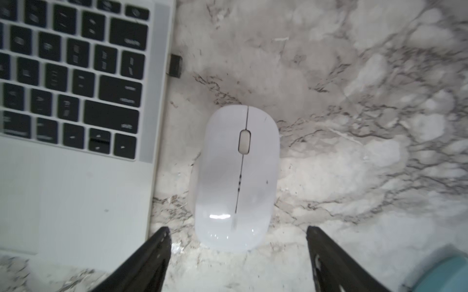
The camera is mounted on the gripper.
If the laptop were dragged vertically to the bottom of the photo, would the bottom-right quarter contain it?
no
Scanning the picture left to right like English text, which would you reach first, the white computer mouse or the laptop?
the laptop
